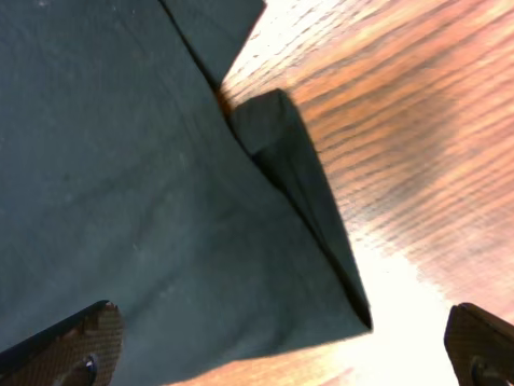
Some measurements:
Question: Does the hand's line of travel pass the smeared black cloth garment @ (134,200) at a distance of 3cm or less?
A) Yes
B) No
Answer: B)

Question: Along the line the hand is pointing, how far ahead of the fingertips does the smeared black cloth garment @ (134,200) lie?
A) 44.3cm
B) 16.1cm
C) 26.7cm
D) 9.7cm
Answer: D)

